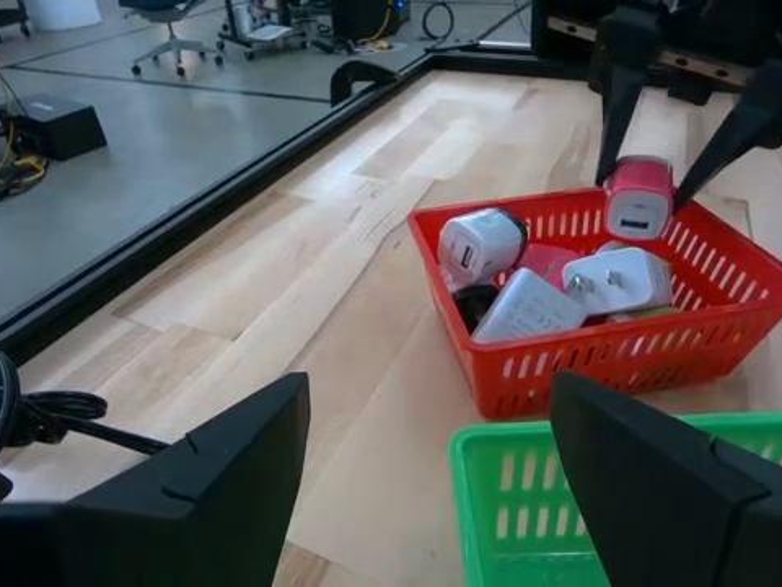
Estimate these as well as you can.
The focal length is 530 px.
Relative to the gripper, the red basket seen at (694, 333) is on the right.
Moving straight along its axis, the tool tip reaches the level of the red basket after 107 mm.
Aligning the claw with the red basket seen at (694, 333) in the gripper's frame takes 120 mm to the right and 34 mm down.
